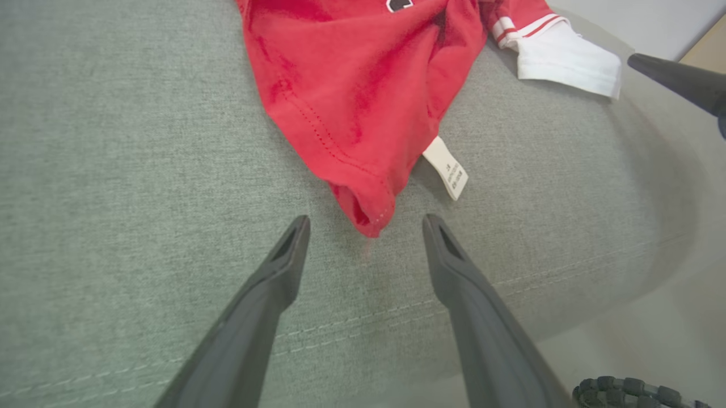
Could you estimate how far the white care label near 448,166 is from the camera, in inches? Roughly 6 in from the viewpoint.
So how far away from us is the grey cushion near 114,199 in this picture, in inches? It's roughly 4 in from the lens.
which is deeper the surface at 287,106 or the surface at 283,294 Farther: the surface at 287,106
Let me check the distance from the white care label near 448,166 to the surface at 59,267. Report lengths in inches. Somewhere around 7 in.
